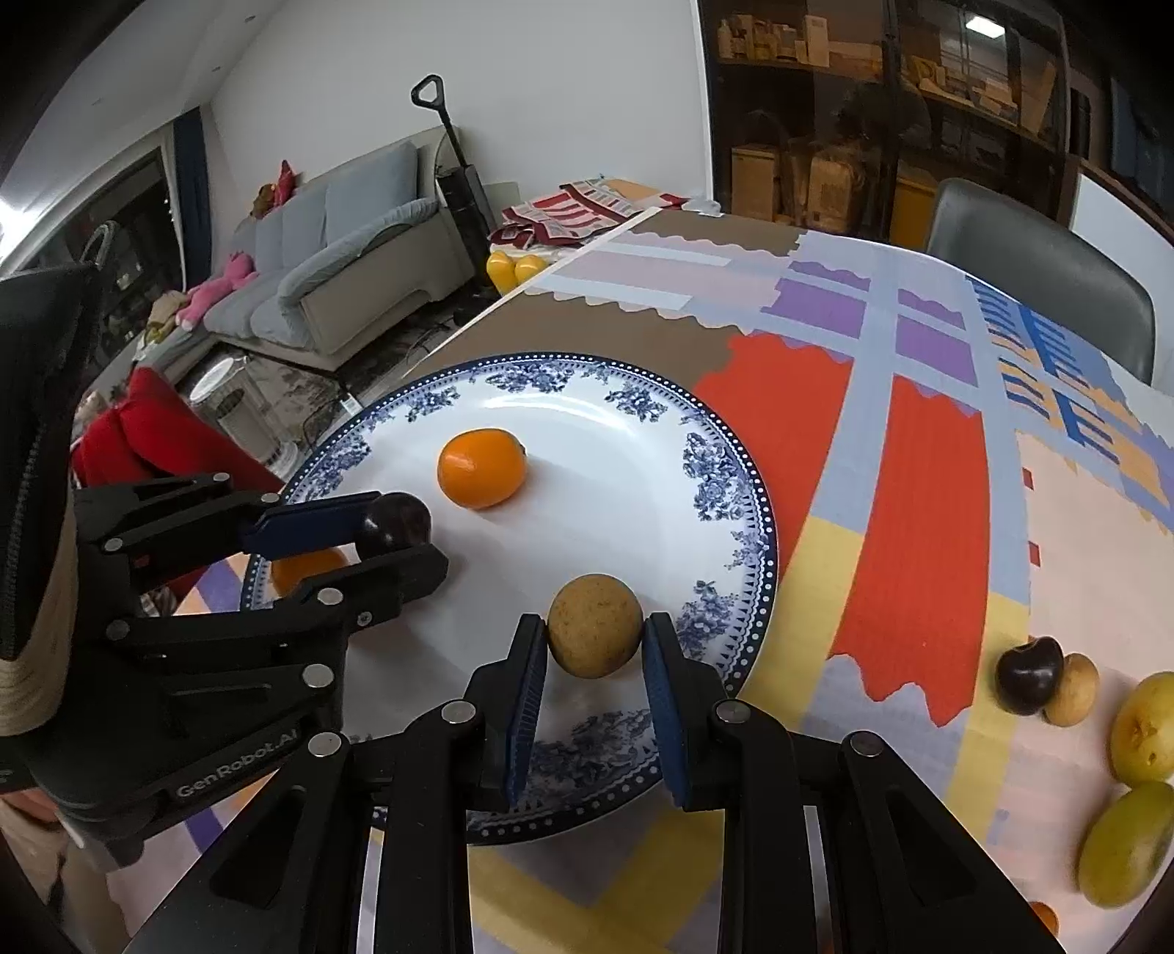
How far should the jaws open to grab the small tan fruit at (596, 617) (m)? Just the number.
Answer:
0.024
Which is closer to where the photo was taken from, the small tan fruit at (596, 617) or the blue-and-white plate at (642, 488)?
Answer:
small tan fruit
